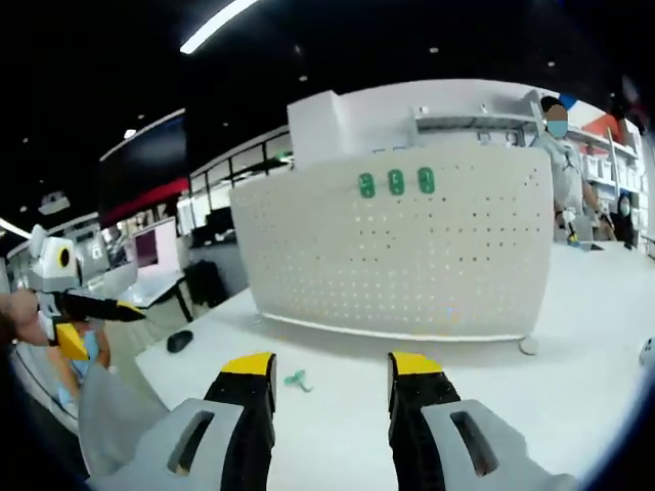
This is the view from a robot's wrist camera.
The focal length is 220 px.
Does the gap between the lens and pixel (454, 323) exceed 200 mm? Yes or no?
yes
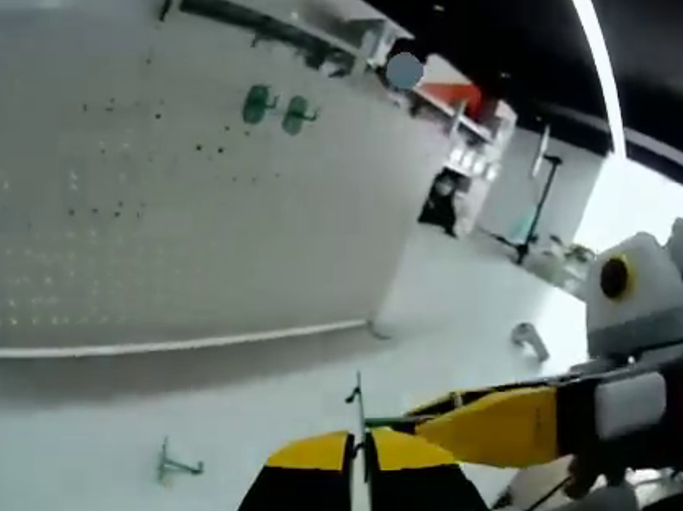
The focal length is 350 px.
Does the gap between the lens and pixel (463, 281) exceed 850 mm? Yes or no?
yes
